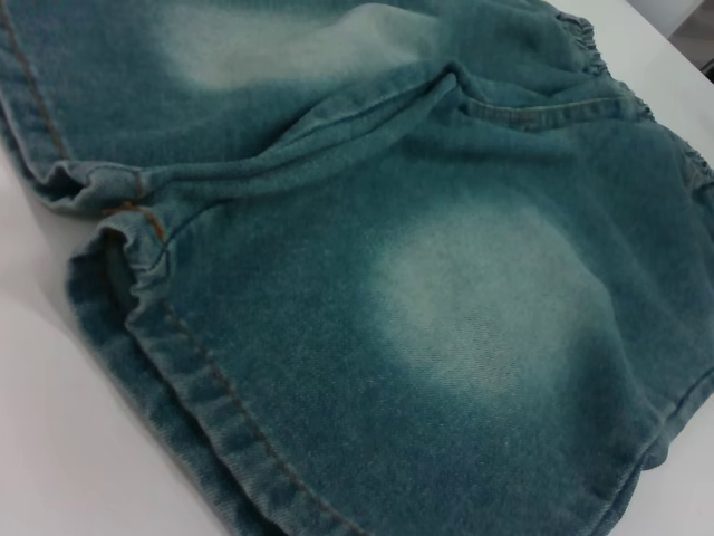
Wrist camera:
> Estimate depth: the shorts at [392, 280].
28.6cm.
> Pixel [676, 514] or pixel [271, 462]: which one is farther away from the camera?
Pixel [676, 514].
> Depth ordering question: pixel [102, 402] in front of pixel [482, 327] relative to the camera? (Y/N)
Y.
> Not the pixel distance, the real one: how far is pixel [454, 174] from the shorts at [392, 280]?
10.5cm.
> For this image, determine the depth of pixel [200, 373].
21.1cm.
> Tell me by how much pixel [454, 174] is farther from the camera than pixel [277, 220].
9.8cm.
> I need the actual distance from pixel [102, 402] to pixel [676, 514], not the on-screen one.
23.5cm.
